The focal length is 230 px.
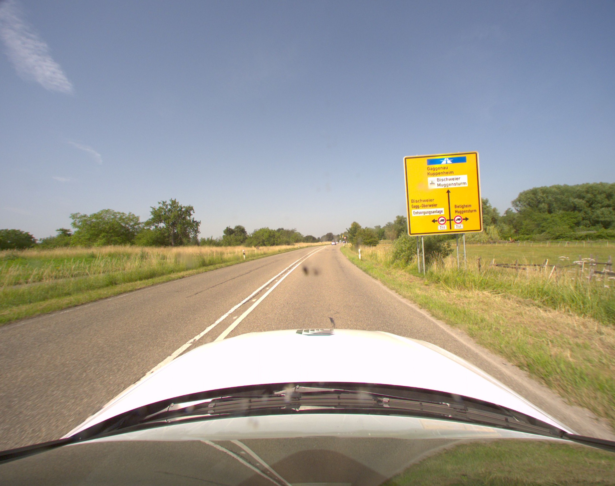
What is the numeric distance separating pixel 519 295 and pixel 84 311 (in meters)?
11.4

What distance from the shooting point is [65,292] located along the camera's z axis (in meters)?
7.51

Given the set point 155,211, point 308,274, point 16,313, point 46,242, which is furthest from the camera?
point 46,242

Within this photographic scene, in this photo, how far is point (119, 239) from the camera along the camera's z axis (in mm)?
40140

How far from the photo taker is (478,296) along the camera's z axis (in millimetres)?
6693

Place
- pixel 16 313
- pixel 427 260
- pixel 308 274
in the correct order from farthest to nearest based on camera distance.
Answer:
pixel 427 260
pixel 308 274
pixel 16 313

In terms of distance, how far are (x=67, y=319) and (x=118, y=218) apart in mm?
48525

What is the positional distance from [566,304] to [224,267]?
15.1m

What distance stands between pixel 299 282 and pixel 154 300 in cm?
472

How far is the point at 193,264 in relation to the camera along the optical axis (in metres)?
15.3

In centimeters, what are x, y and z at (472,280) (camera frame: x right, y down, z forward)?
(538, 129, 770)

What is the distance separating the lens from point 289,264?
16.2 m

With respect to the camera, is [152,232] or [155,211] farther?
[155,211]

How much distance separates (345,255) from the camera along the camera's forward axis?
2671 cm

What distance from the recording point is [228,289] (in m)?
7.87

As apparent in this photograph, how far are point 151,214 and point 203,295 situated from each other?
44.2 metres

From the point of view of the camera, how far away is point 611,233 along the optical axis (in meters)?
51.1

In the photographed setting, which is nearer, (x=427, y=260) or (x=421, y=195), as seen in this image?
(x=421, y=195)

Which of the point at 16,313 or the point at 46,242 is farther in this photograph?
the point at 46,242

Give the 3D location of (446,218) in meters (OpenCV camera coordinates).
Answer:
(5.77, -0.97, 9.83)

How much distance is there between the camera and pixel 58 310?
5488 mm

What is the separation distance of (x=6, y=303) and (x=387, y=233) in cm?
1236

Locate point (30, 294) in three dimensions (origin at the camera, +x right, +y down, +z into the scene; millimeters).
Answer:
(-8105, 1508, 6628)
